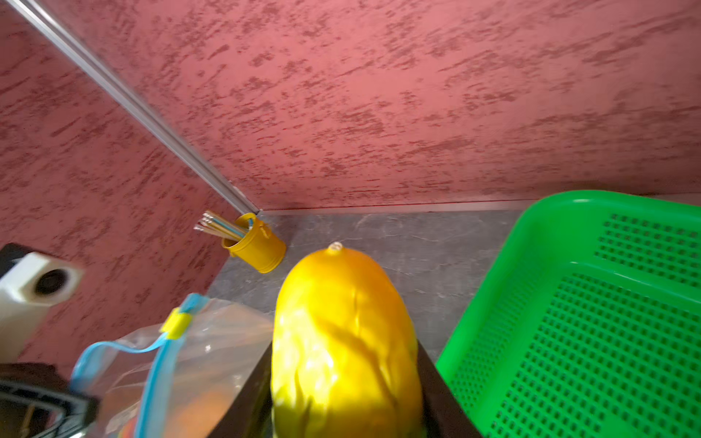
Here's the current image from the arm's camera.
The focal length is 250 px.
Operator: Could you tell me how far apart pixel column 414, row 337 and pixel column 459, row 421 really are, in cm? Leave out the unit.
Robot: 2.1
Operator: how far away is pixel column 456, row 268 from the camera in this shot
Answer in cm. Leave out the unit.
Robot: 39.5
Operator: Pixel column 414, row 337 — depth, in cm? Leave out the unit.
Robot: 7.7
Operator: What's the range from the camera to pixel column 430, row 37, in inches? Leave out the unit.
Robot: 11.4
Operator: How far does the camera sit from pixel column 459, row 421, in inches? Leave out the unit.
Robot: 2.4
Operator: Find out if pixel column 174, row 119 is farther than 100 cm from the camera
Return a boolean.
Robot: False
